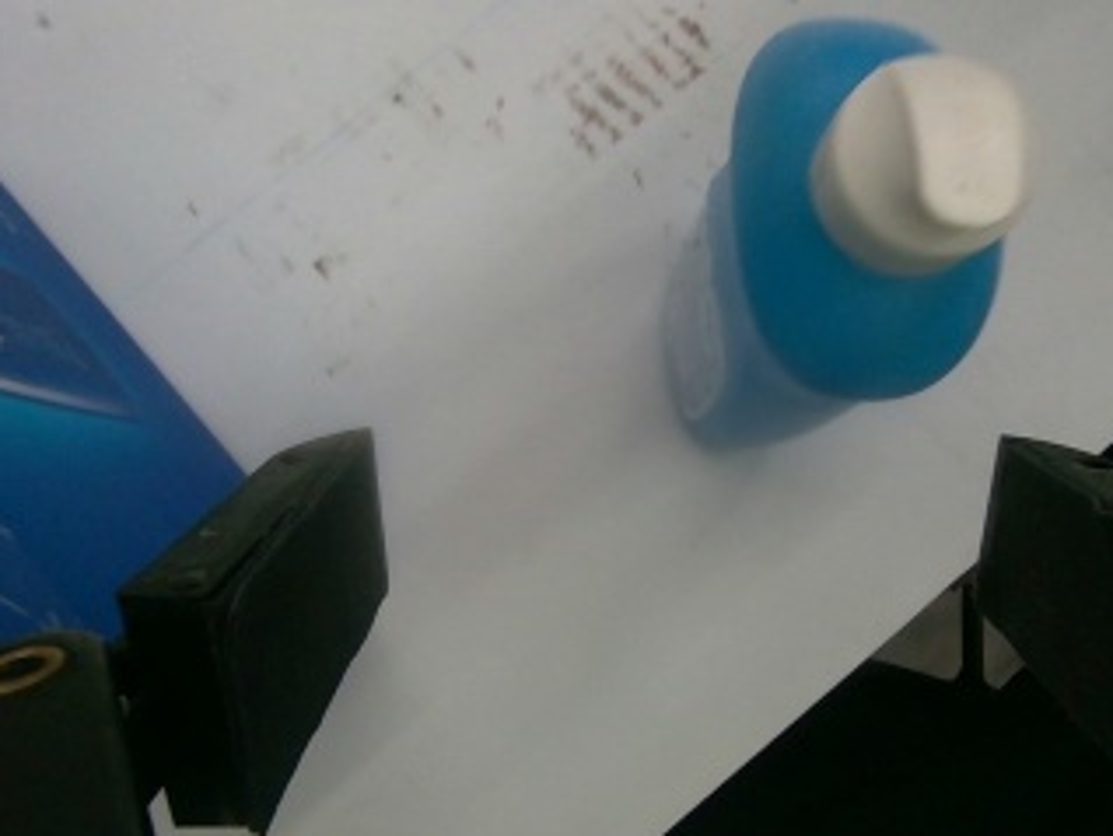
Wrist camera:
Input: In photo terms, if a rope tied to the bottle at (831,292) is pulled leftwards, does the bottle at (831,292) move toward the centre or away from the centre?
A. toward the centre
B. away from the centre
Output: A
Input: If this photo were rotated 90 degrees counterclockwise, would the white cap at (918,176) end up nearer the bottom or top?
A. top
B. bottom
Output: A
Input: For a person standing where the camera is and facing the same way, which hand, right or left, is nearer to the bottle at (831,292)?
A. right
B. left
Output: A
